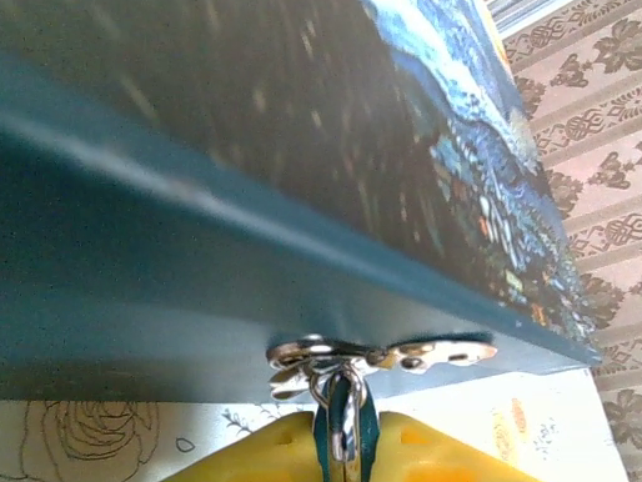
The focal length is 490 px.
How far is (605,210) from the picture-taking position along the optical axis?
0.58 meters

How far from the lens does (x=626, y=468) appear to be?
1.735ft

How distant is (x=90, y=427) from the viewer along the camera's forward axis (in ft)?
0.29

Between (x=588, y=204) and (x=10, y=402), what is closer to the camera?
(x=10, y=402)

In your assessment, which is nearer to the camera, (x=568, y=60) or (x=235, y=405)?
(x=235, y=405)

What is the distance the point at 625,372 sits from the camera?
54.4 cm

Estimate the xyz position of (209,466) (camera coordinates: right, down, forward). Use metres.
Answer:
(-0.017, 0.033, 0.071)

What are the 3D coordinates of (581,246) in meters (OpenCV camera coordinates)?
(0.322, 0.007, 0.588)

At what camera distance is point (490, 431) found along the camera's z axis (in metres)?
0.24

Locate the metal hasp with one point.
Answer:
[372,357]

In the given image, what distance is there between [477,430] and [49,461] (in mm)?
198

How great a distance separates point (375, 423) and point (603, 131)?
2.080 ft

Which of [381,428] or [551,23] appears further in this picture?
[551,23]

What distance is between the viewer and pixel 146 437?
97 millimetres

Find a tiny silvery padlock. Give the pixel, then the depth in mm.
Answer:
(347, 453), 72 mm

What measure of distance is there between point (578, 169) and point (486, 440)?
47.9cm

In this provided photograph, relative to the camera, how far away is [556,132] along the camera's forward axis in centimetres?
62.2

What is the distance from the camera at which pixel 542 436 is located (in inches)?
12.13
